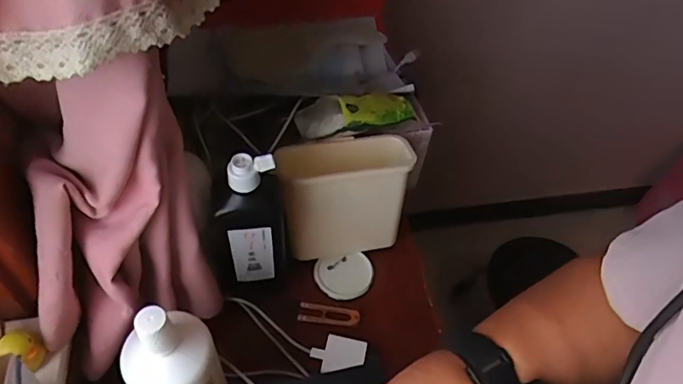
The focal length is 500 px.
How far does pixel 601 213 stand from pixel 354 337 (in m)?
1.496

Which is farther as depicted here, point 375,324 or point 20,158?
point 375,324

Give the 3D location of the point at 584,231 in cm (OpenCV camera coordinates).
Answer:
(85.8, 13.9, 175.3)

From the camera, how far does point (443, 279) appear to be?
1779 millimetres

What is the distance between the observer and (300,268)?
0.591 metres

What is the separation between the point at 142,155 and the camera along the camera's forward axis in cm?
35.4

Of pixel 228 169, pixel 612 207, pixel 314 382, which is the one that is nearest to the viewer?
pixel 228 169

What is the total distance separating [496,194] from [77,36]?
1.591 m

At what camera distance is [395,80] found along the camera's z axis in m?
0.664

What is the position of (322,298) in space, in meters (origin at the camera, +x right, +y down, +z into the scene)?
(-0.022, 0.123, 0.575)

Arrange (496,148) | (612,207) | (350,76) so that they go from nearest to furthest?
1. (350,76)
2. (496,148)
3. (612,207)

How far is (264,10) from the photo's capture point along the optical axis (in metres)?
1.154

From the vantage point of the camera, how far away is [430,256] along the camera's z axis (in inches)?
69.15

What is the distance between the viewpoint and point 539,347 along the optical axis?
0.967 feet

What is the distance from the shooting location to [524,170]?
1.591 m

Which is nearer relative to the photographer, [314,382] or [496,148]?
[314,382]

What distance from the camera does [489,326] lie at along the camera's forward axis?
310 mm

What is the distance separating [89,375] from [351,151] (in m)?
0.335

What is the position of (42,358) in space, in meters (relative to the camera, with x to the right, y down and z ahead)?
(-0.232, 0.130, 0.386)

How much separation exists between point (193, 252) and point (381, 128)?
0.249 metres

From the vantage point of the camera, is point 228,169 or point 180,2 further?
point 228,169

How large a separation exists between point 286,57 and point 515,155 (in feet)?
3.333

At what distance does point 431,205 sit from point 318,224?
3.681 feet
